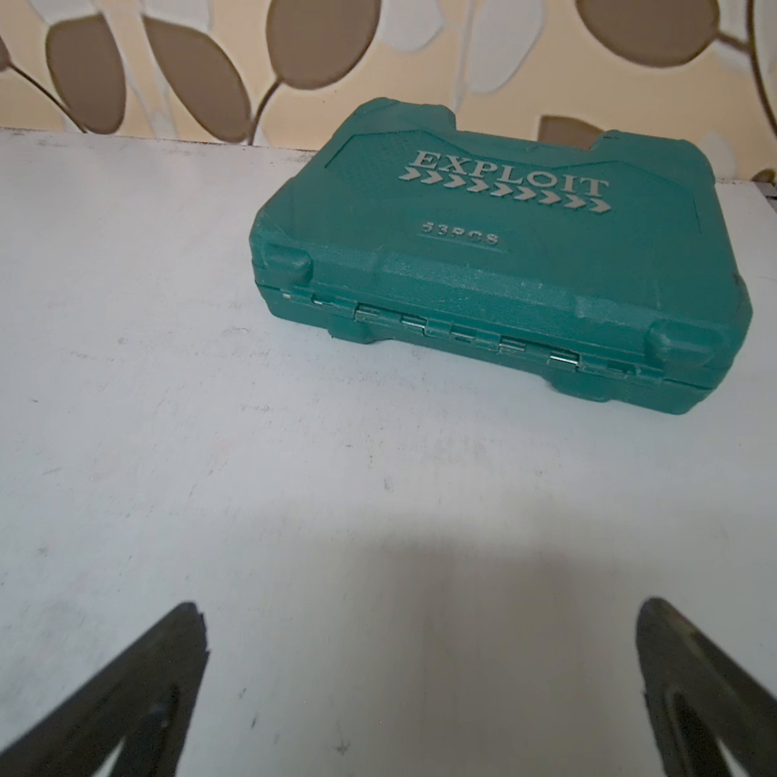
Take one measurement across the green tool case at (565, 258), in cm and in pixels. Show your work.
True size ≈ 23.7 cm
Edge pixels: (260, 209), (747, 288)
Apparent size = √((747 − 260)² + (288 − 209)²) = 493 px
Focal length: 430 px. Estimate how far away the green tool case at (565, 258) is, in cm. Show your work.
Distance = focal length × true size / apparent size = 430 × 23.7 / 493 = 20.7 cm
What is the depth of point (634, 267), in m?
0.202
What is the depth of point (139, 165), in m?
0.371
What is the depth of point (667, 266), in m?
0.204
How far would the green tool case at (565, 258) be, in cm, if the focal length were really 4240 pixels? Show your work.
Distance = focal length × true size / apparent size = 4240 × 23.7 / 493 = 203.8 cm
